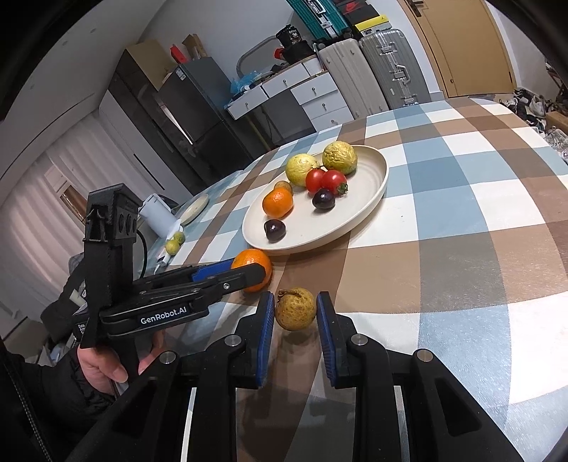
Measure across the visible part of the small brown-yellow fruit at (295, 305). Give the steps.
Physical span ≈ 2.6 cm
Edge pixels: (295, 287), (295, 331)
Apparent span = 331 - 287 = 44 px
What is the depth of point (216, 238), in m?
0.374
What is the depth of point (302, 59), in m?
1.204
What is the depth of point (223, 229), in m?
0.384
